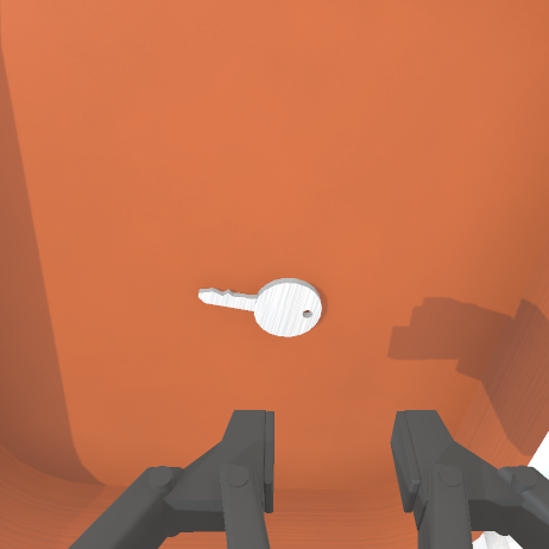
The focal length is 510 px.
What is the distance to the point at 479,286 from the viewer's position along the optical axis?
0.660 ft

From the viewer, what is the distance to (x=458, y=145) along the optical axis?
0.169 metres

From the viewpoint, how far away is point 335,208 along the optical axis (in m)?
0.180

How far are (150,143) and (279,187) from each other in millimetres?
45

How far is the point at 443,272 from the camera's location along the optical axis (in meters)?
0.197

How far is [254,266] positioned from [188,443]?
0.108m

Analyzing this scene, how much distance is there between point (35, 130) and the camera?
0.163 meters

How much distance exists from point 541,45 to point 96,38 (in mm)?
132

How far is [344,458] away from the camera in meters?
0.259

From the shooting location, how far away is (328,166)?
172 millimetres

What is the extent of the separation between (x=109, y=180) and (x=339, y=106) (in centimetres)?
7.9

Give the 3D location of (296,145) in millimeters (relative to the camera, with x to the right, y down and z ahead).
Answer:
(7, -42, 167)

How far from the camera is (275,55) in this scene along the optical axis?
0.152 m

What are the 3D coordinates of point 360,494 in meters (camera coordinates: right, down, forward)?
(0.047, 0.119, 0.272)
